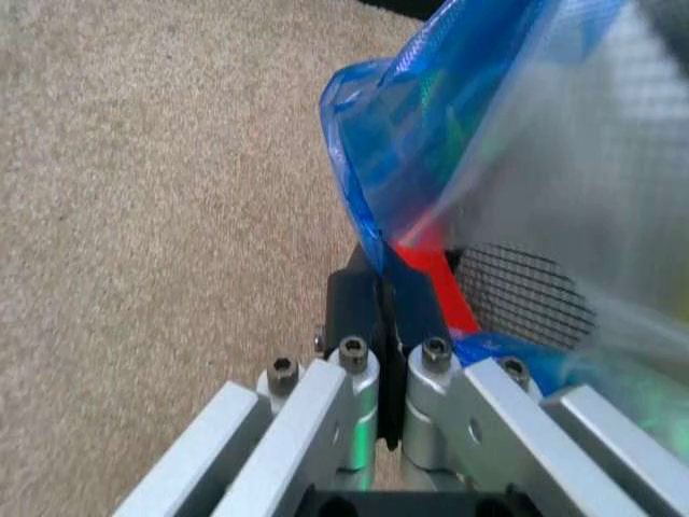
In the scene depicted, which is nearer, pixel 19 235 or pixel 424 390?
pixel 424 390

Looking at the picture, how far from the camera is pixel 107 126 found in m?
0.299

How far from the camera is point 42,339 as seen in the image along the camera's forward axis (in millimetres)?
242

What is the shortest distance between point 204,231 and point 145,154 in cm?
7.3

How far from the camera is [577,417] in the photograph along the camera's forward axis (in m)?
0.070

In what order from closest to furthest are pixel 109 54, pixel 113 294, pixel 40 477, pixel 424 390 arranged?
1. pixel 424 390
2. pixel 40 477
3. pixel 113 294
4. pixel 109 54

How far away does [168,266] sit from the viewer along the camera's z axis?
0.919ft

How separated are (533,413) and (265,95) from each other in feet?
1.108

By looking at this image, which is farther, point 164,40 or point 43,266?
point 164,40

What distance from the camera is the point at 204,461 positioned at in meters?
0.063

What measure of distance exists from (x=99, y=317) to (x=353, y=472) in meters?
0.248

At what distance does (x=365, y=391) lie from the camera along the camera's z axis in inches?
3.35

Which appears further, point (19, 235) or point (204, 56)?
point (204, 56)

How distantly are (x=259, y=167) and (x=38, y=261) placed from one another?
0.581ft

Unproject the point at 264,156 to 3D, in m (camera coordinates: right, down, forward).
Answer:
(-0.076, -0.072, 0.330)

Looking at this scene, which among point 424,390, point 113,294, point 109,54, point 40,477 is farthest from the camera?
point 109,54

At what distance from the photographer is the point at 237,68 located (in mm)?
349

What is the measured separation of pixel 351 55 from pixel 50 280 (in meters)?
0.324

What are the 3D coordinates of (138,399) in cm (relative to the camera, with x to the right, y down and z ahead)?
(-14.8, 7.5, 24.7)

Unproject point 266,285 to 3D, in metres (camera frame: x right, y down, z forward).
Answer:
(-0.066, 0.017, 0.296)

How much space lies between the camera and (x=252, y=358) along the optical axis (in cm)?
27.7

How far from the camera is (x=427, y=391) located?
3.35 inches

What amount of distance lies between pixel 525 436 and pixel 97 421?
0.274 metres
